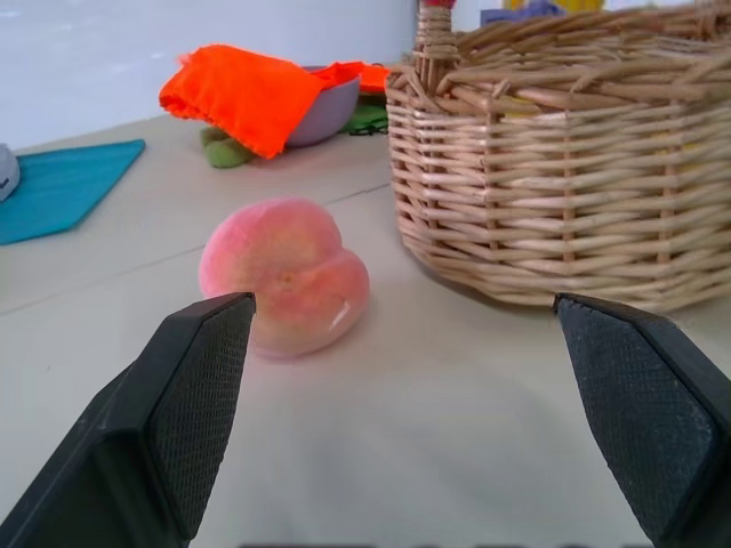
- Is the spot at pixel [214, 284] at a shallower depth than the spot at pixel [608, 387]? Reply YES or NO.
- NO
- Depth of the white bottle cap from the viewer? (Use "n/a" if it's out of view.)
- n/a
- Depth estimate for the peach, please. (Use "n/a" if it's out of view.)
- 7.6 in
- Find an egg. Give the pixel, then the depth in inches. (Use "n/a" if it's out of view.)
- n/a
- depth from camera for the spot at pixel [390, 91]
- 8.5 in
